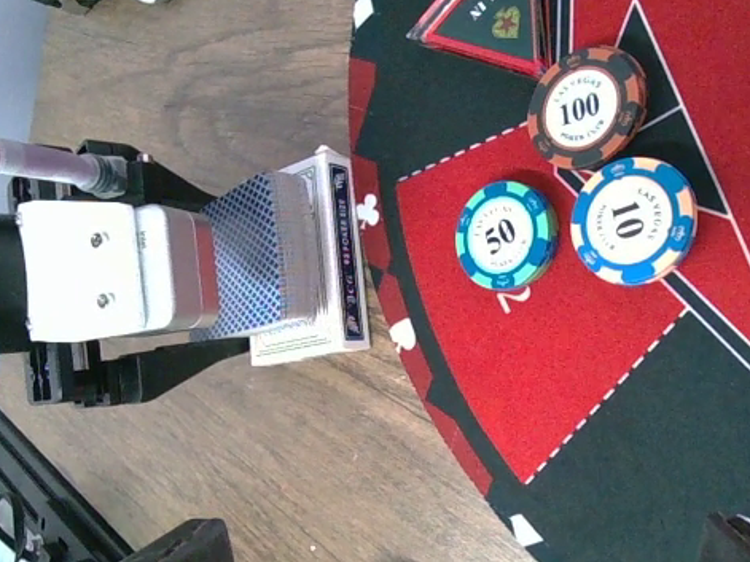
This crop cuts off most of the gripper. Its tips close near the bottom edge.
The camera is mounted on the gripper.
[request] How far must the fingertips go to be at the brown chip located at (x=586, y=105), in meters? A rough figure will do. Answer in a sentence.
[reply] The separation between the fingertips and the brown chip located at (x=586, y=105) measures 0.16 m.
